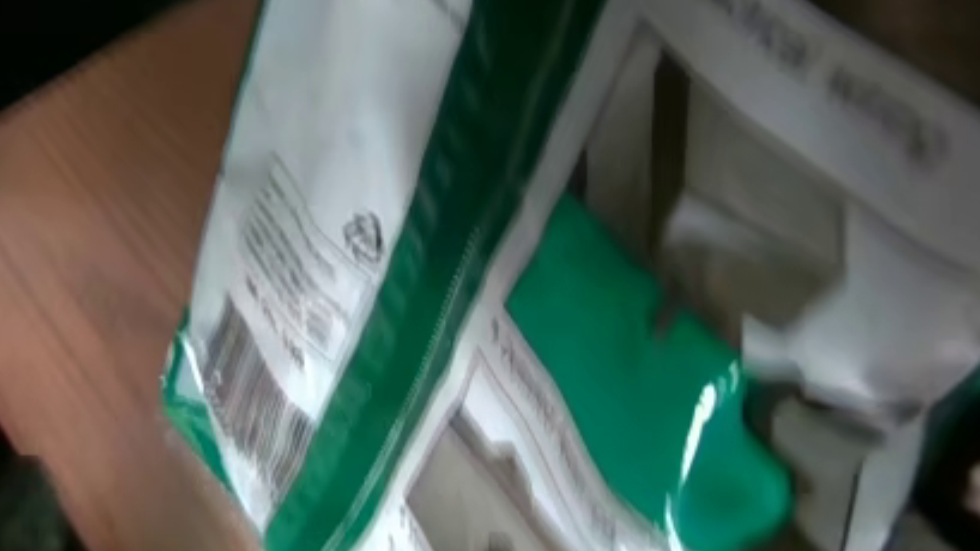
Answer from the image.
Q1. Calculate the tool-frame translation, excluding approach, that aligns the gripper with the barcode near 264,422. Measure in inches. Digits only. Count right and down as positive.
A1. [-1.1, 1.0]

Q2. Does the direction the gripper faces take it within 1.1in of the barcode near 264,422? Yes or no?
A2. no

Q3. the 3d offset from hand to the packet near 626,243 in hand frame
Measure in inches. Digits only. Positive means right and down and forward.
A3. [1.0, -1.2, 0.5]

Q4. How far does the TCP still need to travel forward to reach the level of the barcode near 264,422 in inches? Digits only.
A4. 1.9

